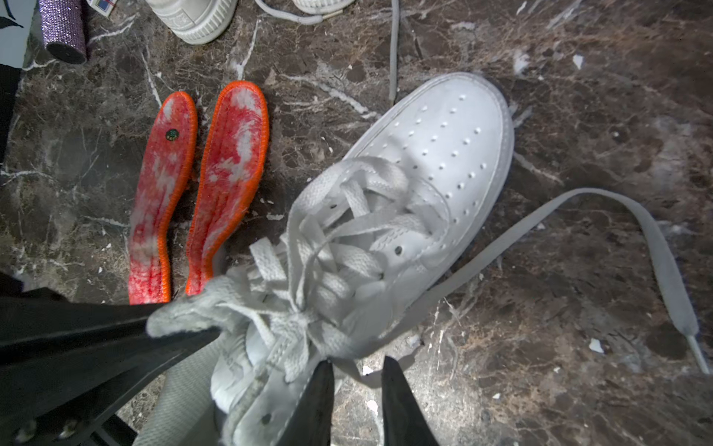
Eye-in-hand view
the shoe at 443,154 depth:
13.1 centimeters
measured distance the spot at 204,255 to the shoe at 443,154:
19.5 centimeters
measured distance the spot at 434,408 to the spot at 578,133:
18.6 centimeters
the spot at 599,293 vs the spot at 343,388 farther:
the spot at 343,388
the spot at 277,129 range from camera:
22.5 centimeters
distant one of the spot at 204,255, the spot at 505,417:
the spot at 204,255
the spot at 434,408 camera distance:
16.8 centimeters
